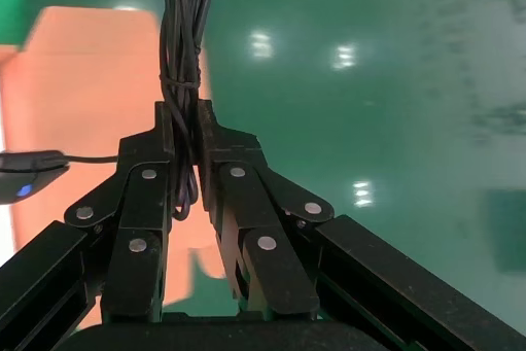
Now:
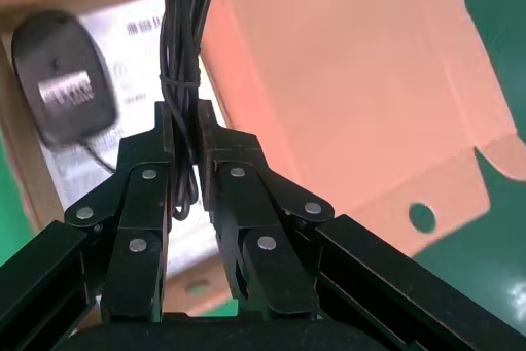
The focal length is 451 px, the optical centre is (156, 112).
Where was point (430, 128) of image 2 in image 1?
hidden
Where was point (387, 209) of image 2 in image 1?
hidden
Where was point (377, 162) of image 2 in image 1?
hidden
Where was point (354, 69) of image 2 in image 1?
hidden
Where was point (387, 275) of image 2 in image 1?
on the gripper
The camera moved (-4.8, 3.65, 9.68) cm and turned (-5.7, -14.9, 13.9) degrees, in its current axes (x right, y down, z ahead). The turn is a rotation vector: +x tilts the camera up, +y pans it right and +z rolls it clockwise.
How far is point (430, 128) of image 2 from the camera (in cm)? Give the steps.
Match in image 1: hidden, so can't triangulate
Estimated depth ≈ 37.6 cm
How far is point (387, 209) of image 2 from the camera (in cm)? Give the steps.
Match in image 1: hidden, so can't triangulate
Estimated depth ≈ 34.8 cm
